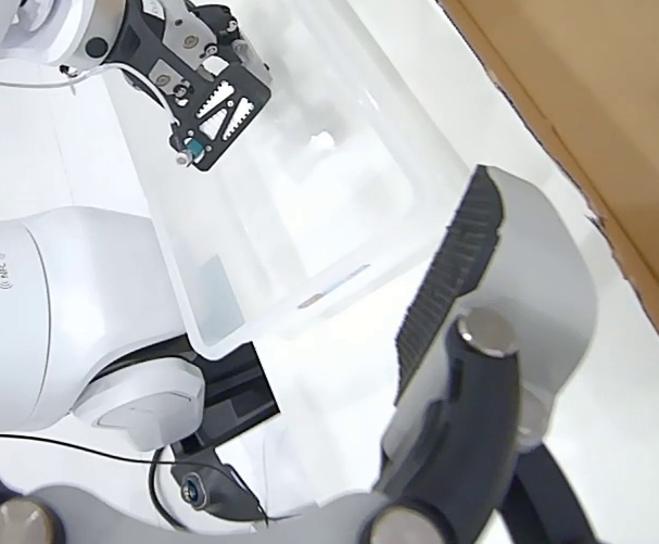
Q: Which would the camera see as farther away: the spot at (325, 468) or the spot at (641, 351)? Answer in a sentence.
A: That would be the spot at (325, 468).
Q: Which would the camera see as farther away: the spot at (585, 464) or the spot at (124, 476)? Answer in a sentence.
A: That would be the spot at (124, 476).
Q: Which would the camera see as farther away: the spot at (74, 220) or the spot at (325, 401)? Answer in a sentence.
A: That would be the spot at (74, 220).
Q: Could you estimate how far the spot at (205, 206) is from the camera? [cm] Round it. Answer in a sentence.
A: I'd estimate 47 centimetres.
